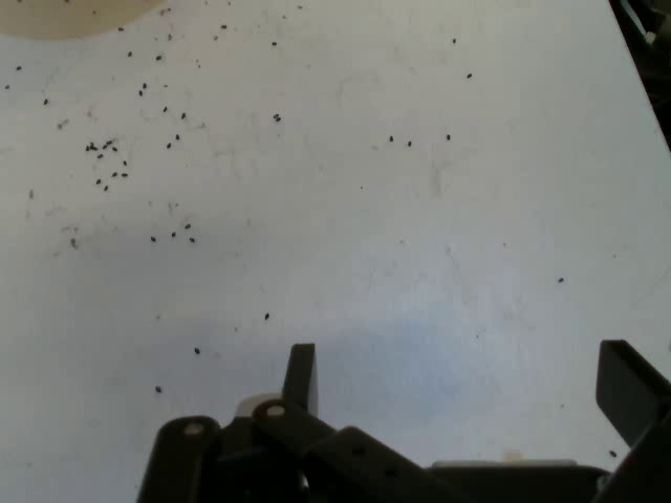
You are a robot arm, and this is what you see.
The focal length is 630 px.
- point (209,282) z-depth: 30.2 cm
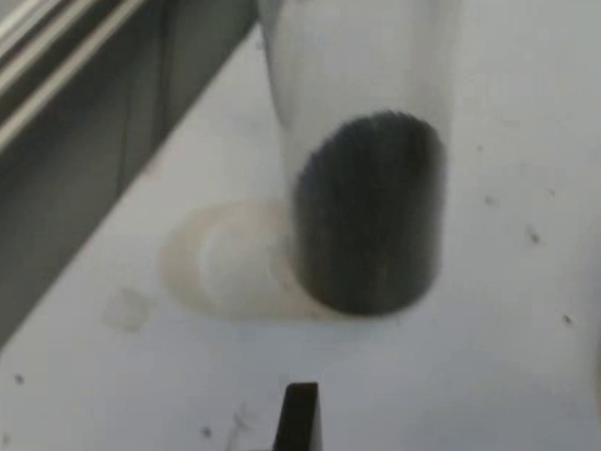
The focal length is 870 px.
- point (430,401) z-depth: 33.4 cm
